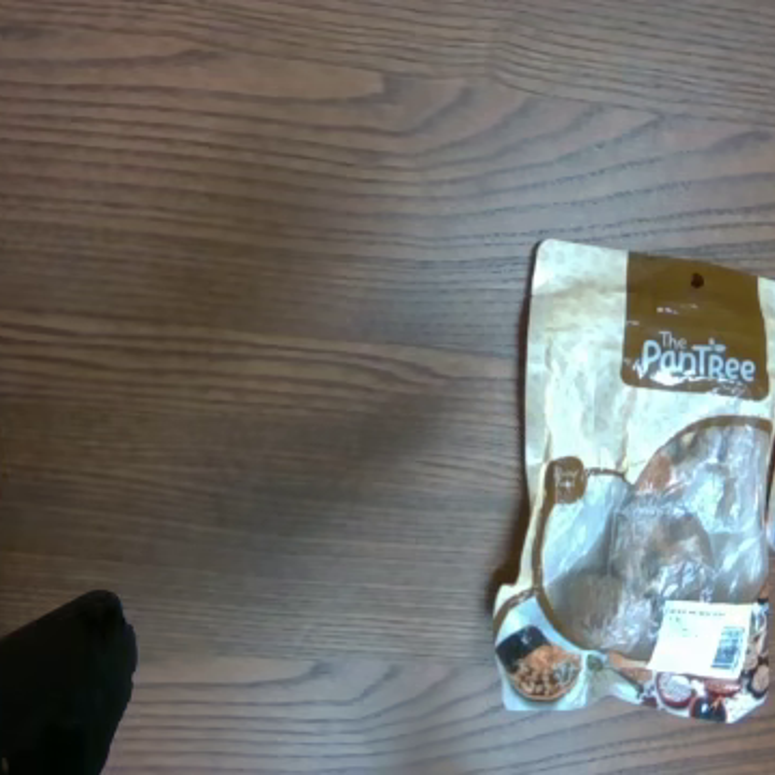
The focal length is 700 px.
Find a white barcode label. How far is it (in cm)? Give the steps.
Pixel: (702, 638)
Edge pixels: (695, 675), (704, 603)
Size in the image = √((704 - 695)² + (675 - 603)²) = 73 px
Real size ≈ 3.6 cm
Depth = focal length · real size / size in the image = 700 · 3.6 / 73 = 34.5 cm
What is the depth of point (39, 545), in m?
0.326
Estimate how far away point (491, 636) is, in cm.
35.7
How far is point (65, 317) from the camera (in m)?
0.313
